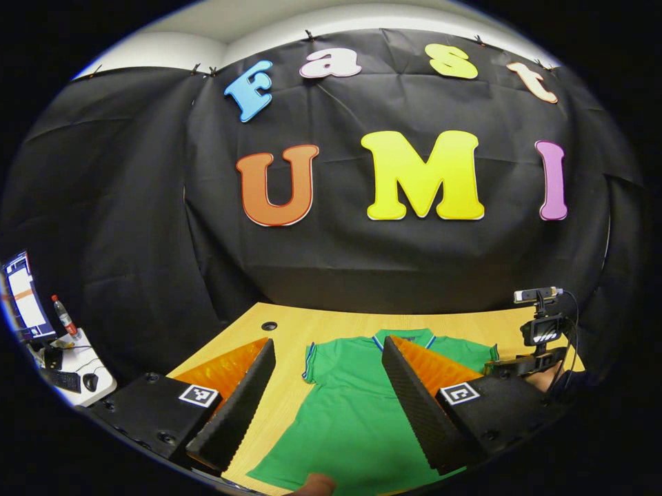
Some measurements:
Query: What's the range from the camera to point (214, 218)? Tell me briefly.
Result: Somewhere near 0.725 m.
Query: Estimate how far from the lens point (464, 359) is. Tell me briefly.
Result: Looks like 0.385 m.
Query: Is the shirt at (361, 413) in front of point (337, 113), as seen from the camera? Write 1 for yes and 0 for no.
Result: 1
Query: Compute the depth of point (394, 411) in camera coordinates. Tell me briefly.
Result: Maybe 0.287 m.
